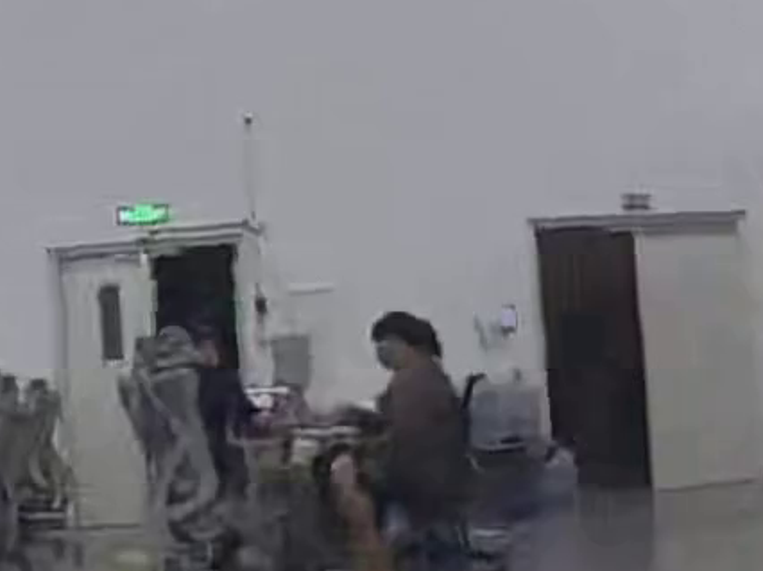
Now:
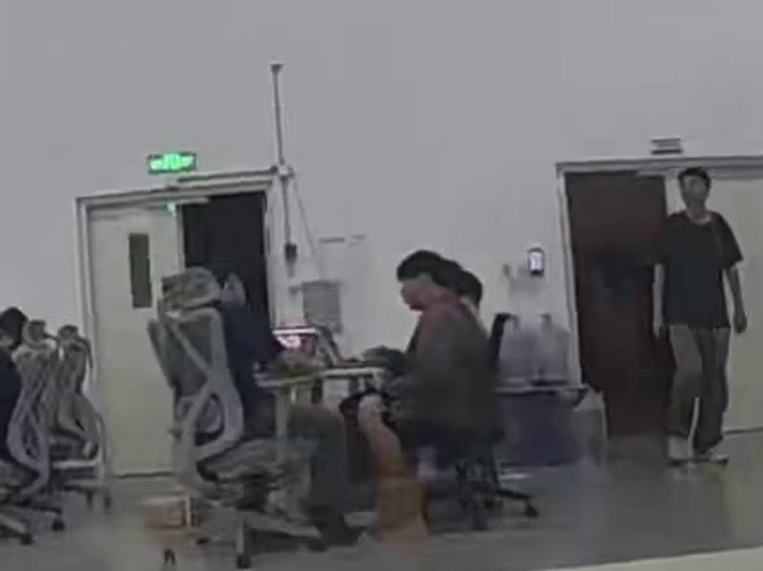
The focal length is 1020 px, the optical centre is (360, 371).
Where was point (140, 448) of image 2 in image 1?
[110, 501]
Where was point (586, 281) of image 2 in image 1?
[557, 337]
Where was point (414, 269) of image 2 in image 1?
[387, 330]
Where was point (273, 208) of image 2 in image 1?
[243, 261]
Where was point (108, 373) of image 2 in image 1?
[77, 425]
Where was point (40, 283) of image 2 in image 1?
[10, 334]
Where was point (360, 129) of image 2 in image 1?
[331, 184]
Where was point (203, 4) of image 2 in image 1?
[176, 57]
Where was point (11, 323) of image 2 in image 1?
out of view
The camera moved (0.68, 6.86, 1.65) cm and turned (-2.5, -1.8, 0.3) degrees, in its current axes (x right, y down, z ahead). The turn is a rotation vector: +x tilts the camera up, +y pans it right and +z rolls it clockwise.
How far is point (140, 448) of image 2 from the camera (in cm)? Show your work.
In image 1: (110, 501)
Lens distortion: small
With the camera's turn undone = (110, 501) rotated by (2.5, 1.8, -0.3) degrees = (145, 456)
Disparity in y = 456 - 448 = 8 px, too small to triangulate
Depth by eye ≈ 732.5 cm
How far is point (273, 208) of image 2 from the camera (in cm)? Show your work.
In image 1: (243, 261)
Lens distortion: small
With the camera's turn undone = (243, 261) rotated by (2.5, 1.8, -0.3) degrees = (274, 217)
Disparity in y = 217 - 208 = 9 px, too small to triangulate
Depth by eye ≈ 728.4 cm
